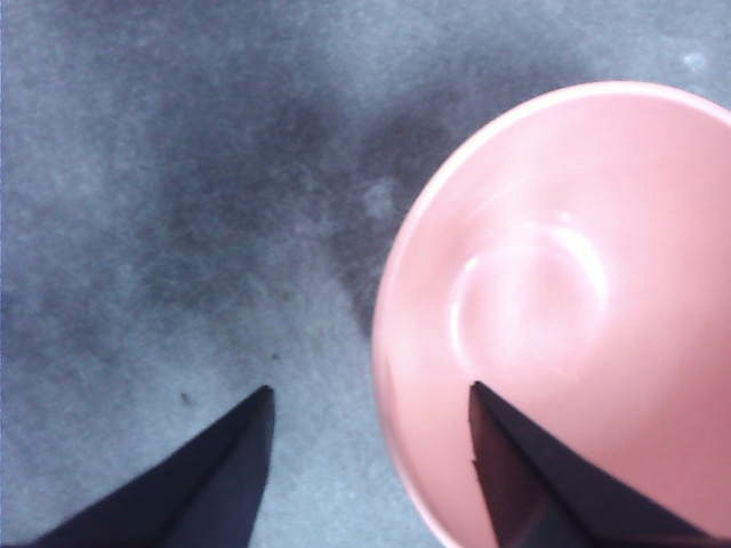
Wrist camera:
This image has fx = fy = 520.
hey which is further back, pixel (328, 24) or pixel (492, 477)
(A) pixel (328, 24) (B) pixel (492, 477)
=> (A) pixel (328, 24)
Camera distance of pixel (446, 340)?
(A) 0.280 m (B) 0.162 m
=> (B) 0.162 m
Tell me the distance from the viewpoint to pixel (487, 103).
(A) 0.243 m (B) 0.122 m (C) 0.172 m (D) 0.086 m
=> (C) 0.172 m
Distance of pixel (419, 147) from camera < 0.09 m?
(A) Yes (B) No
=> (B) No
How far from pixel (328, 24) is pixel (492, 477)?
(A) 0.203 m (B) 0.440 m (C) 0.299 m (D) 0.138 m
=> (D) 0.138 m
What's the as-the-crow-flies distance from pixel (332, 194) to pixel (419, 147)?
(A) 0.032 m (B) 0.070 m
=> (A) 0.032 m
